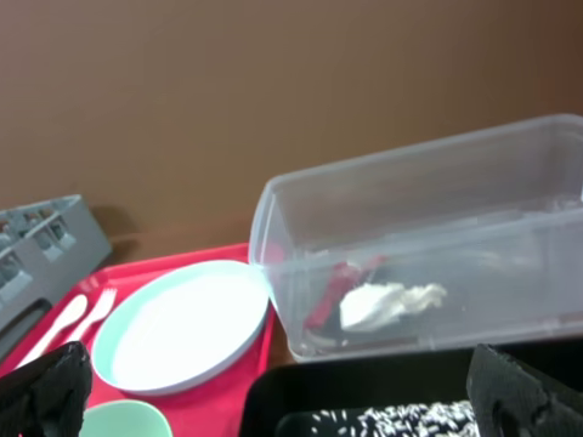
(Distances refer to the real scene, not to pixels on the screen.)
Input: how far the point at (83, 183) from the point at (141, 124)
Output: 15.7 centimeters.
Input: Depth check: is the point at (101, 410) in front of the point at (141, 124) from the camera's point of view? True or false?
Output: True.
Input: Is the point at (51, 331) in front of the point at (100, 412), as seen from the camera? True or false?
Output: False.
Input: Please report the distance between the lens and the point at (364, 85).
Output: 54.3 centimeters.
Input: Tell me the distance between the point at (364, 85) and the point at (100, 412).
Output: 48.1 centimeters.
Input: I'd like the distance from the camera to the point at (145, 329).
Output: 41.3 centimeters.
